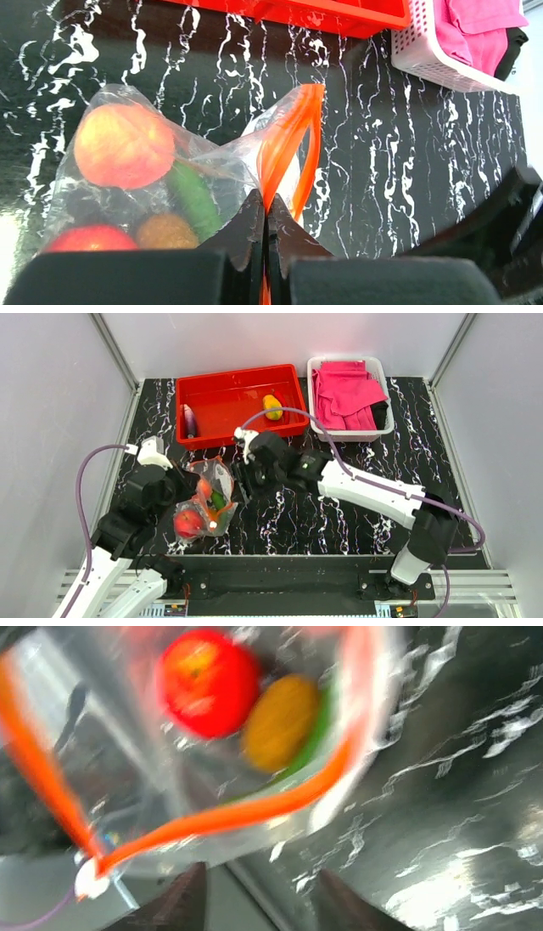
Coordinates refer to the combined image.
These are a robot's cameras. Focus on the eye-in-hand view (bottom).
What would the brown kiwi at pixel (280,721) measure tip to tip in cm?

Probably 7.2 cm.

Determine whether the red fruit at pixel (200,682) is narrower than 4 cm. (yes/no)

no

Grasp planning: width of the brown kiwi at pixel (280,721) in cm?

About 4.4 cm, judging by the image.

